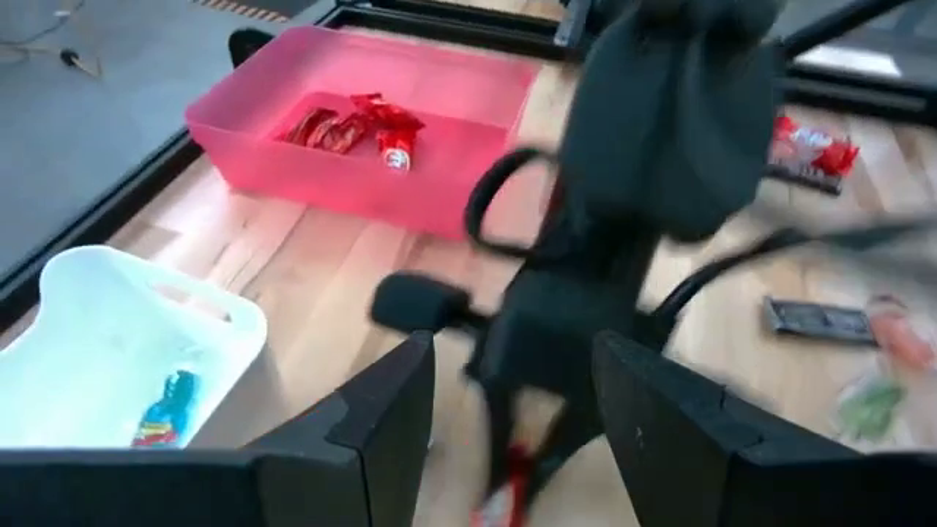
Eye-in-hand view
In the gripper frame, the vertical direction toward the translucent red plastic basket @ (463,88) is up.
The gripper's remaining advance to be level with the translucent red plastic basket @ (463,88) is 41 centimeters.
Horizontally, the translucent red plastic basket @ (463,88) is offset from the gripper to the left.
